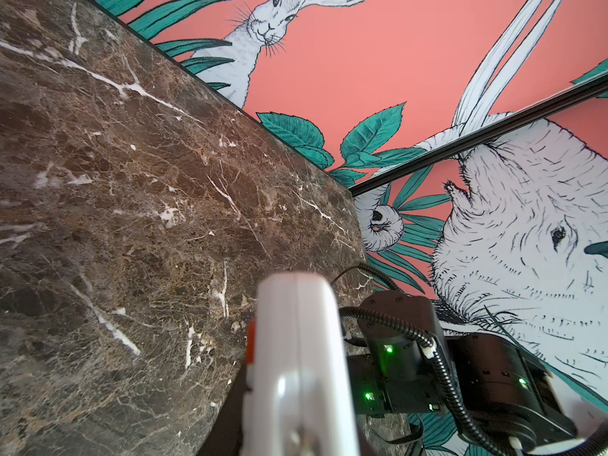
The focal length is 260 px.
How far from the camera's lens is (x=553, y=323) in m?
0.693

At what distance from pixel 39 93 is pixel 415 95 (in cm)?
69.3

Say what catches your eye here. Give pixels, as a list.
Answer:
- red-orange button (251,343)

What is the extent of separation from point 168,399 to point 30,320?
13.5 cm

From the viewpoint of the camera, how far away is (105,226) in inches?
9.35

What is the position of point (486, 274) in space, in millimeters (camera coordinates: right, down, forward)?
(513, 122, 779)

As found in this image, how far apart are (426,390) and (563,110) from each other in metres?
0.883

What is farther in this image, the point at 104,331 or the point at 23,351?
the point at 104,331

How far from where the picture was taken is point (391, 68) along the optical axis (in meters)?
0.547

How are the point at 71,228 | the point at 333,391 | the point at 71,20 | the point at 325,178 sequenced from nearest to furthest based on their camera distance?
the point at 333,391
the point at 71,228
the point at 71,20
the point at 325,178

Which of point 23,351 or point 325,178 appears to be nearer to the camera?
point 23,351

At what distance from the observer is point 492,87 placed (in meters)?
0.674

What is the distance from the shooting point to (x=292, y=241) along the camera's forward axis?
0.522 m

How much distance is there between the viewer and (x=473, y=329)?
0.772 metres

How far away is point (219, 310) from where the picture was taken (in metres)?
0.325

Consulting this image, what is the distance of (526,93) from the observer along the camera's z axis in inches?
28.47

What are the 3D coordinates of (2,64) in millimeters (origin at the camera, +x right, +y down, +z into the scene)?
(-268, -136, 200)

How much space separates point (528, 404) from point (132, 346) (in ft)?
1.141
